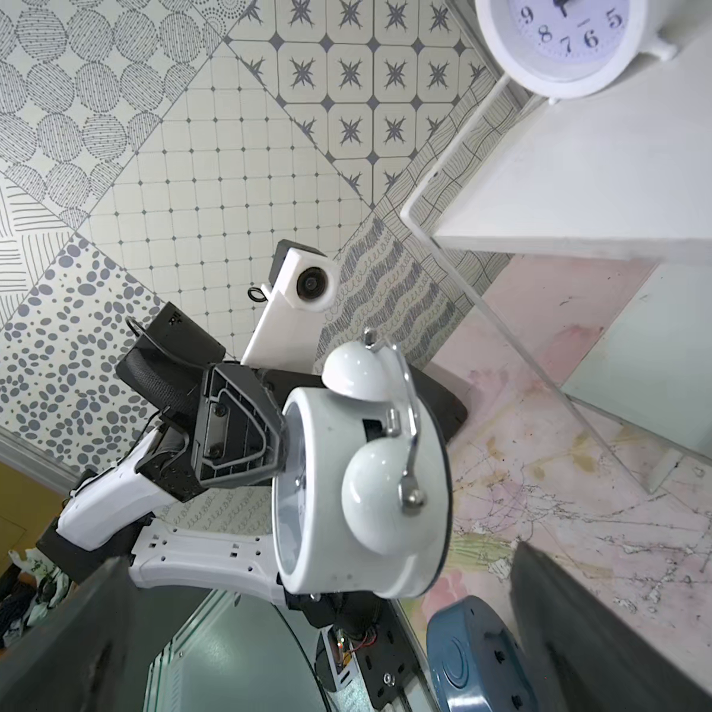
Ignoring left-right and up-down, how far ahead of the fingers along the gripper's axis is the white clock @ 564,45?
around 18.6 centimeters
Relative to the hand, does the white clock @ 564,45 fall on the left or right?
right
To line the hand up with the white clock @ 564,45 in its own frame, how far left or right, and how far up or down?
right: 12.4 centimeters and up: 12.6 centimeters
